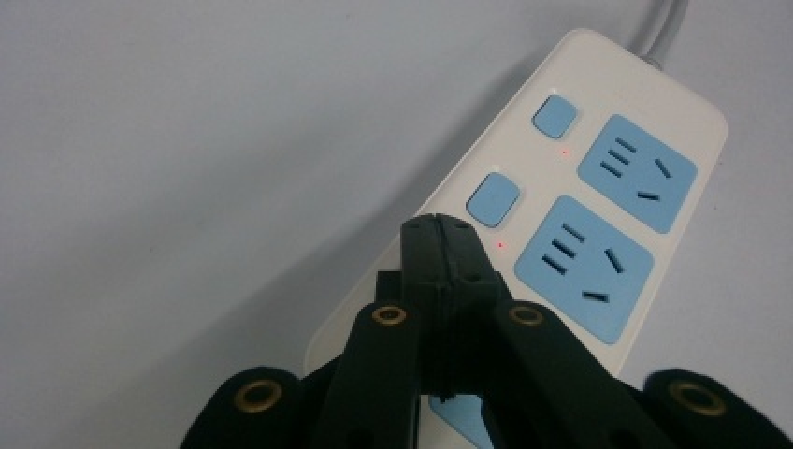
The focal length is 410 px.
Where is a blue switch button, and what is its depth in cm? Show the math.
Position in the image: (492, 199)
Opposite edges: (477, 187), (508, 211)
Apparent size = sqrt((508 - 477)^2 + (211 - 187)^2) = 39 px
Real size ≈ 1.2 cm
Distance = focal length * real size / apparent size = 410 * 1.2 / 39 = 12.6 cm
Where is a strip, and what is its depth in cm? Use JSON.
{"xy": [524, 154], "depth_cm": 13.1}
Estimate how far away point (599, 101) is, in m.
0.144
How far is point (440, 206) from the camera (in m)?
0.120
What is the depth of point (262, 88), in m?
0.162
